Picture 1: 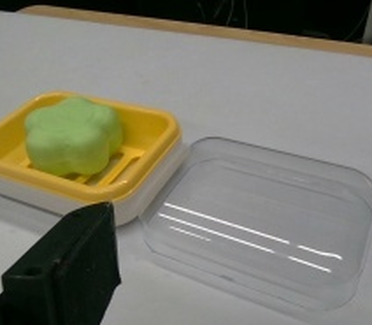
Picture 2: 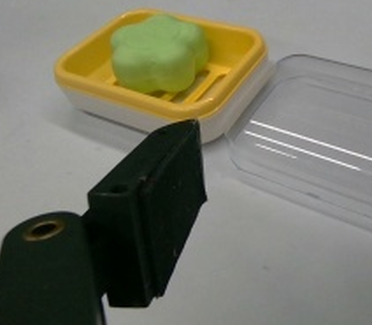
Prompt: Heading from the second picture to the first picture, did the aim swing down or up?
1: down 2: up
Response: 2

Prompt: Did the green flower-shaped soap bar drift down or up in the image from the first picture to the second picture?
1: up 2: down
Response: 1

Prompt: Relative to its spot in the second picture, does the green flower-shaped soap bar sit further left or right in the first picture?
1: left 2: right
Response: 1

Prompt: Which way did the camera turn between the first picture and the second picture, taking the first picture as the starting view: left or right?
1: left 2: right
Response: 1

